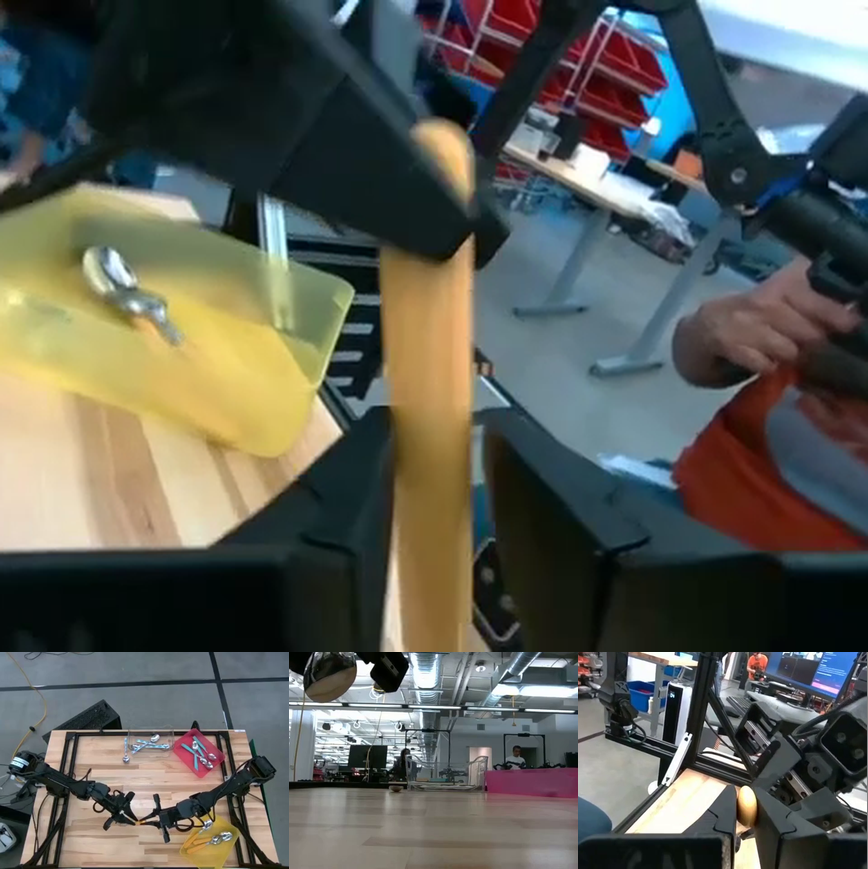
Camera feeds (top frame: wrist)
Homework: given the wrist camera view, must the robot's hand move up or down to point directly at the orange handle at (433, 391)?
up

